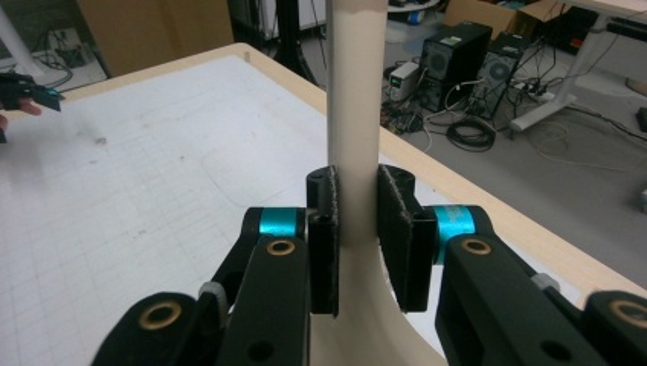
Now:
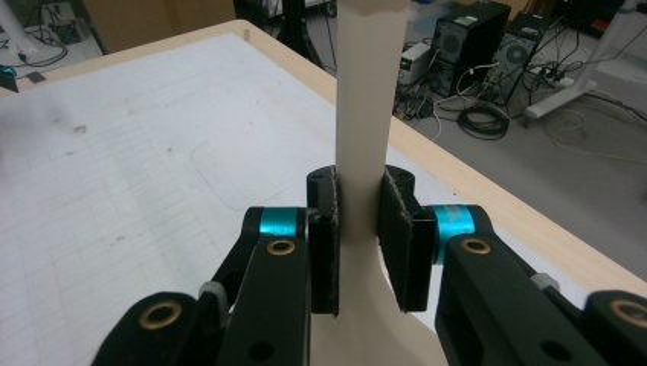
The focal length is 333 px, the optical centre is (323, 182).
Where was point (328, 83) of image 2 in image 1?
[322, 98]
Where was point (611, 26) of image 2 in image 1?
[585, 44]
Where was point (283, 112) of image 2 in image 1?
[282, 123]
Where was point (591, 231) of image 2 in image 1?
[575, 235]
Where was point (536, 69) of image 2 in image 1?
[520, 84]
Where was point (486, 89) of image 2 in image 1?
[472, 104]
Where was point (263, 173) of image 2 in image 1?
[266, 175]
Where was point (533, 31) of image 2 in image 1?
[513, 49]
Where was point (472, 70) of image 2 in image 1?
[458, 87]
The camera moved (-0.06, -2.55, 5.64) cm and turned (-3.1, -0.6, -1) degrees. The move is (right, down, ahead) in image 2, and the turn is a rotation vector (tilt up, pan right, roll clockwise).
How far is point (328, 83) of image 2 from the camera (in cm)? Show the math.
Same point in image 1: (322, 98)
Lens distortion: small
Without the rotation = (322, 98) rotated by (3.1, 0.6, 1) degrees = (327, 79)
Shift in y = 79 − 83 = -4 px, too small to triangulate
Estimated depth ≈ 60.3 cm
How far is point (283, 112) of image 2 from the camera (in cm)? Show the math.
Same point in image 1: (282, 123)
Lens distortion: small
Without the rotation = (282, 123) rotated by (3.1, 0.6, 1) degrees = (286, 104)
Shift in y = 104 − 112 = -8 px, too small to triangulate
Estimated depth ≈ 52.0 cm
